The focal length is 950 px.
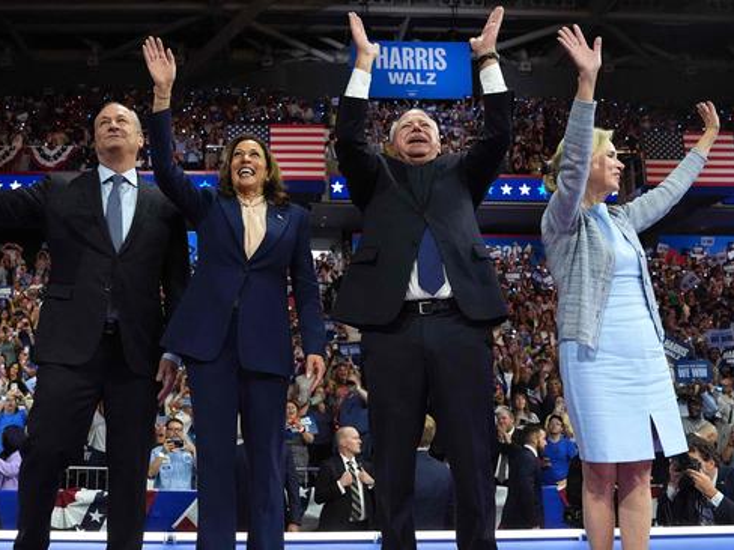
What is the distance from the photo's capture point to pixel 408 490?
295cm

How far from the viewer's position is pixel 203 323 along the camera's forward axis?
10.0 ft

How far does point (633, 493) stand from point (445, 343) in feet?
2.54

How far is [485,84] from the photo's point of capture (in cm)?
319

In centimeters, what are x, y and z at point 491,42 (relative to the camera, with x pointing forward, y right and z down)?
(316, 41, -77)

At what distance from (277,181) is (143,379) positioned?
2.80 feet

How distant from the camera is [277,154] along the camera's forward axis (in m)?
17.1

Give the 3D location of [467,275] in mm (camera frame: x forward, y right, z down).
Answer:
(3018, 317, 2)

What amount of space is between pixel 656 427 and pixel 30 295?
12.8 metres

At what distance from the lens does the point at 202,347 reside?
3023mm

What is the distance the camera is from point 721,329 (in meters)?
15.0

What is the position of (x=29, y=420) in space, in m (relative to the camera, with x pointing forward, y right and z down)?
(3.01, -1.08, 0.47)

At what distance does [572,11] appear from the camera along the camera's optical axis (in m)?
21.3

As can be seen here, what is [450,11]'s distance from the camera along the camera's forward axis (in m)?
20.9

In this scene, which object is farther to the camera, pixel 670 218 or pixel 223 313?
pixel 670 218

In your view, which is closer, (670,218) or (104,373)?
(104,373)

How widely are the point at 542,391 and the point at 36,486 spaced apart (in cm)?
847

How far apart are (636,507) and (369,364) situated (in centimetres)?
95

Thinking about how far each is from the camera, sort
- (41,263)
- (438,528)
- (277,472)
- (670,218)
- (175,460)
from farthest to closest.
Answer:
1. (670,218)
2. (41,263)
3. (175,460)
4. (438,528)
5. (277,472)

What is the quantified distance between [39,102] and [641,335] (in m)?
20.6

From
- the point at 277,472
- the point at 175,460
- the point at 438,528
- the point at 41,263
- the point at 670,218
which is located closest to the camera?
the point at 277,472

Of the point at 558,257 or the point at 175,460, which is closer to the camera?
the point at 558,257

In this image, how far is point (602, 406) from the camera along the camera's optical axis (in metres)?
3.04
